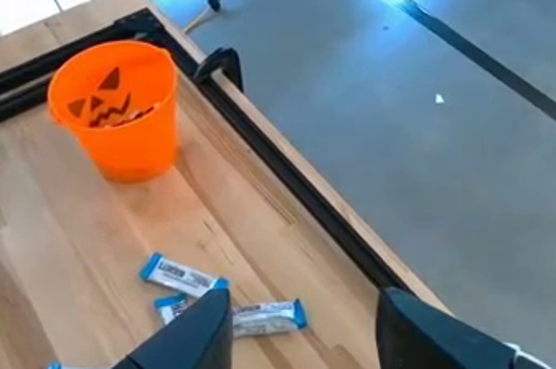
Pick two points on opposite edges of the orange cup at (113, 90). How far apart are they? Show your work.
True span ≈ 16.8 cm
Edge pixels: (113, 42), (113, 178)
Span in the image = 178 - 42 = 136 px
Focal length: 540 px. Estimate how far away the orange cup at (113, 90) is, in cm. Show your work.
Distance from the camera = focal length · true span / span in the image = 540 · 16.8 / 136 = 66.7 cm
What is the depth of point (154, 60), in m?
0.65
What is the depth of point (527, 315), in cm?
146.5
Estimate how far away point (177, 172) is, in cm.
67.9
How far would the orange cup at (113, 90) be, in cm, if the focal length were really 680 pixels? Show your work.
Distance from the camera = focal length · true span / span in the image = 680 · 16.8 / 136 = 84.0 cm
